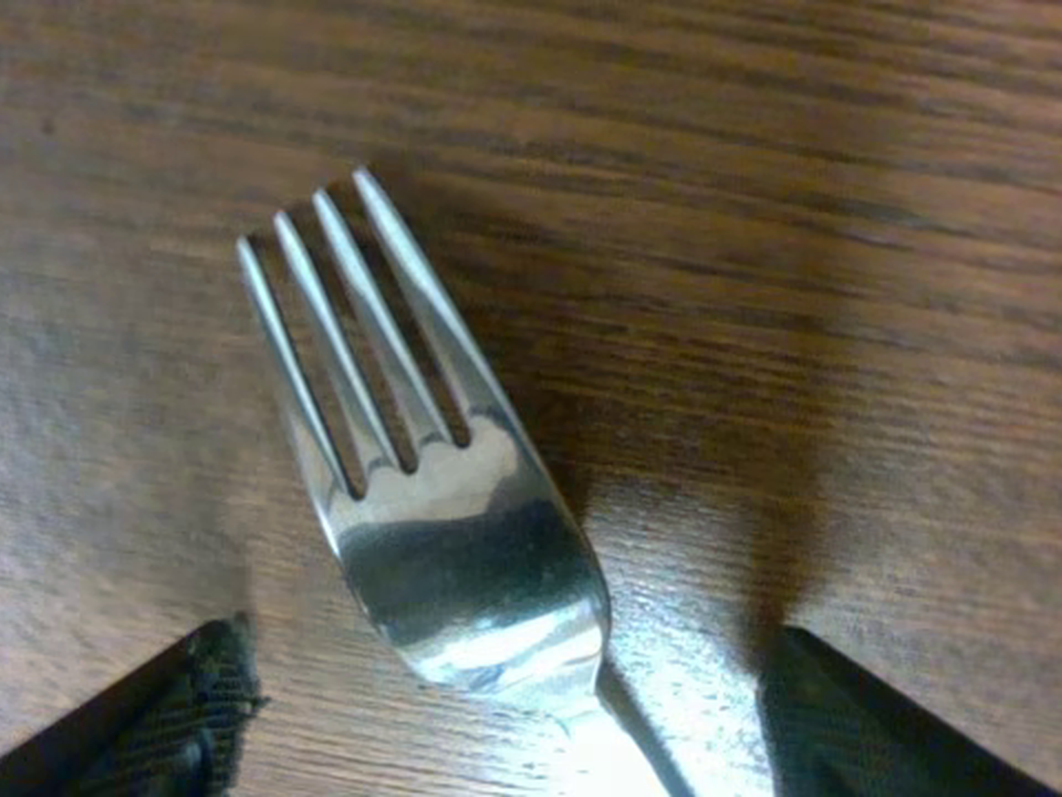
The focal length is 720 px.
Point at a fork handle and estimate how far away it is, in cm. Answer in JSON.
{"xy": [605, 729], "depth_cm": 10.4}
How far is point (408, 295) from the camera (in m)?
0.087
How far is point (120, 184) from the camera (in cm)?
8.7
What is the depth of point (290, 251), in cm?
8.8
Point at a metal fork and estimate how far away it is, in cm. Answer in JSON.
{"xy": [456, 543], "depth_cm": 8.2}
